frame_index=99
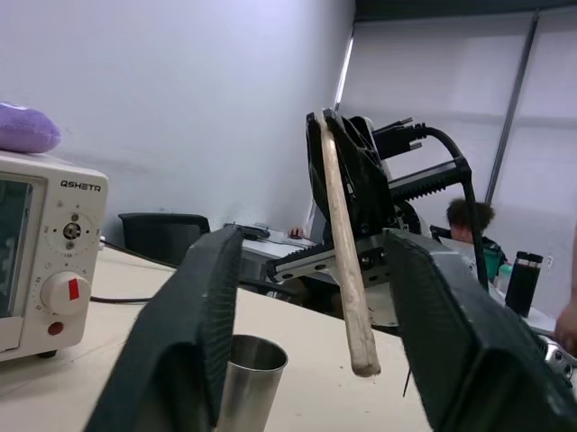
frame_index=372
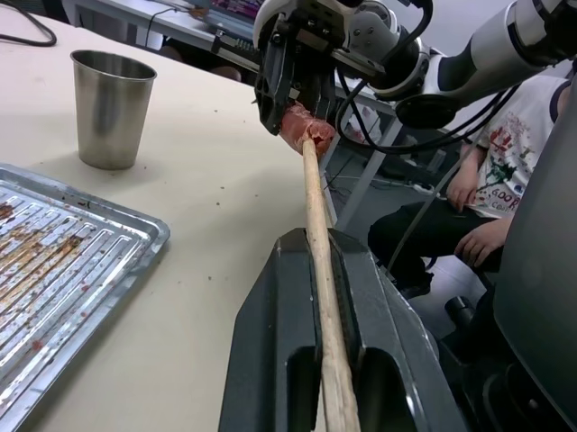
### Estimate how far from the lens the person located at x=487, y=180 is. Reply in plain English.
The person located at x=487, y=180 sits 115 centimeters from the camera.

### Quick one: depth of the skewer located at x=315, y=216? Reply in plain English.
In this image, the depth of the skewer located at x=315, y=216 is roughly 9 centimeters.

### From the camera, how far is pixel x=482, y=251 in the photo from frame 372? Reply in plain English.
The distance between the lens and pixel x=482, y=251 in the photo from frame 372 is 88 centimeters.

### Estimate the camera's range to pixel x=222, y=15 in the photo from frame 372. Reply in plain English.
The distance from the camera to pixel x=222, y=15 in the photo from frame 372 is 134 centimeters.

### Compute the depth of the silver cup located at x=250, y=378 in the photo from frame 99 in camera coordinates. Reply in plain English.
In camera coordinates, the silver cup located at x=250, y=378 in the photo from frame 99 has a depth of 27 centimeters.

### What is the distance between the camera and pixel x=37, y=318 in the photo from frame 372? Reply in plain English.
Seen from the camera, pixel x=37, y=318 in the photo from frame 372 lies at a depth of 17 centimeters.

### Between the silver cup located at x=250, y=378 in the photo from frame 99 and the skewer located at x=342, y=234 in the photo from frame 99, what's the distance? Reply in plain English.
The Euclidean distance from the silver cup located at x=250, y=378 in the photo from frame 99 to the skewer located at x=342, y=234 in the photo from frame 99 measures 19 centimeters.

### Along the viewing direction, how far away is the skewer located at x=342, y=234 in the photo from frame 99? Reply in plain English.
The distance between the camera and the skewer located at x=342, y=234 in the photo from frame 99 comes out to 13 centimeters.

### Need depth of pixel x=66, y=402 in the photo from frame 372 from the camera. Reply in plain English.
From where the picture was taken, pixel x=66, y=402 in the photo from frame 372 is about 15 centimeters away.

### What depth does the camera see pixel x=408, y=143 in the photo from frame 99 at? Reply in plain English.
The scene depth at pixel x=408, y=143 in the photo from frame 99 is 24 centimeters.

